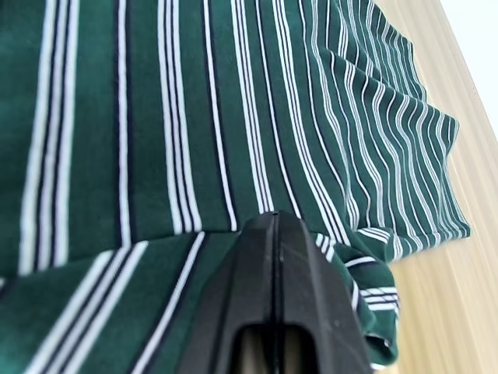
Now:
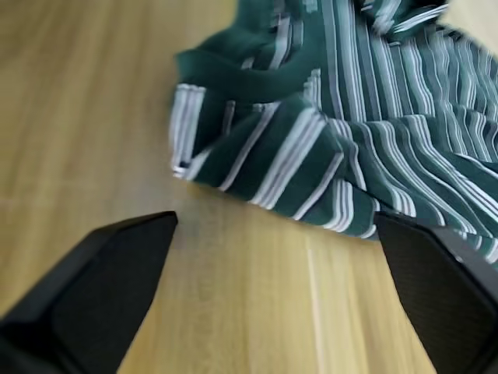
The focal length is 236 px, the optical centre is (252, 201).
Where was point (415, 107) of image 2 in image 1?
[268, 51]
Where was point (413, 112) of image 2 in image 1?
[265, 56]
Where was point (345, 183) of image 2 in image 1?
moved
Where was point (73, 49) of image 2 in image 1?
out of view
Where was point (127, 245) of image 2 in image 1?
on the gripper
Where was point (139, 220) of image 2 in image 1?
on the gripper
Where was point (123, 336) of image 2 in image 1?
on the gripper
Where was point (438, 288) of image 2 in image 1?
on the gripper
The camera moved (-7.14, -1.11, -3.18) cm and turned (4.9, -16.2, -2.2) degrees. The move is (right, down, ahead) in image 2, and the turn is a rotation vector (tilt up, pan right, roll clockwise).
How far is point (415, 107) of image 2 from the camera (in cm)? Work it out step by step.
Same point in image 1: (268, 51)
Lens distortion: small
Without the rotation = (268, 51) rotated by (-4.9, 16.2, 2.2) degrees = (341, 72)
Shift in x = 341 − 415 = -74 px
Pixels from centre = 341 − 252 = 89 px
Depth = (focal length × move right − pixels from centre × move ahead) ÷ shift = (236 × (-7.14) − 89 × (-3.18)) ÷ (-74) = (-1685.04 − (-283.02)) ÷ (-74) = -1402.02 ÷ (-74) = 18.9 cm
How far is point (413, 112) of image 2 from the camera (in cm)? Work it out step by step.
Same point in image 1: (265, 56)
Lens distortion: small
Without the rotation = (265, 56) rotated by (-4.9, 16.2, 2.2) degrees = (338, 77)
Shift in x = 338 − 413 = -75 px
Pixels from centre = 338 − 252 = 86 px
Depth = (focal length × move right − pixels from centre × move ahead) ÷ shift = (236 × (-7.14) − 86 × (-3.18)) ÷ (-75) = (-1685.04 − (-273.48)) ÷ (-75) = -1411.56 ÷ (-75) = 18.8 cm
